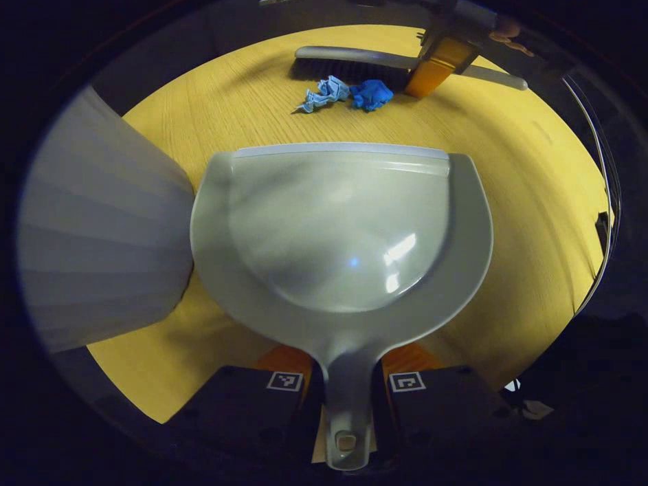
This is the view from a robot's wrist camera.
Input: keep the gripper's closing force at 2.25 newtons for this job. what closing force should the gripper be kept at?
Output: it should be kept at 2.25 newtons.
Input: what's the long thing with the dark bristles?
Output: that's a brush with a grey handle.
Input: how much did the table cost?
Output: i can't tell what the table cost from a photo.
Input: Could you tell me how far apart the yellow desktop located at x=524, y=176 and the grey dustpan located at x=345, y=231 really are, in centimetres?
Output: 23.8
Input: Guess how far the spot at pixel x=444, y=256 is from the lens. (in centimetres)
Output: 14.1
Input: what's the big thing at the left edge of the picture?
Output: it's a pale, ribbed container that looks like a bin or bucket.
